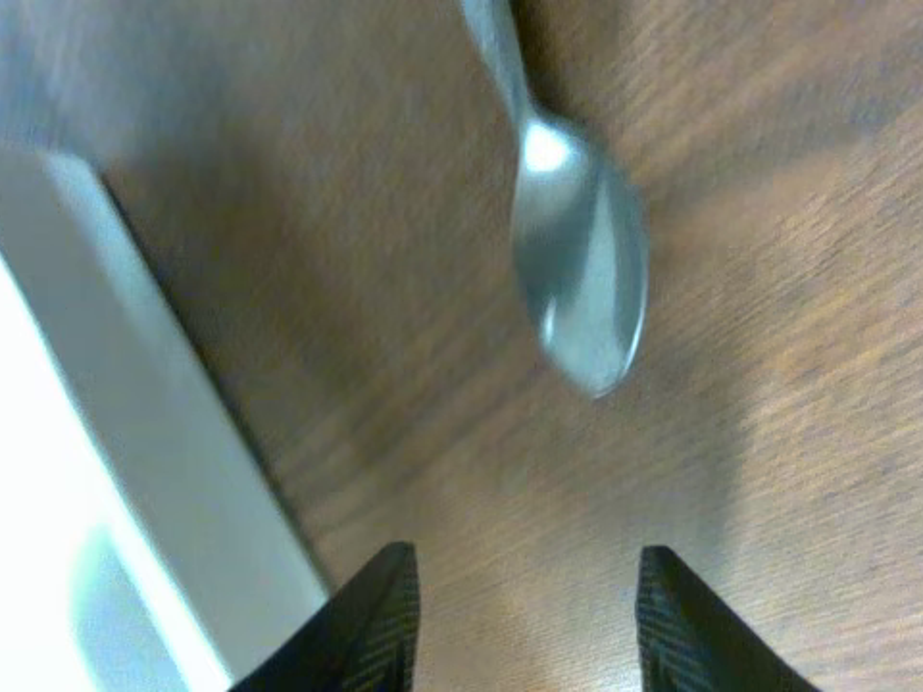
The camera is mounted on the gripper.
distance from fingertips to the spoon (mm)?
Answer: 60 mm.
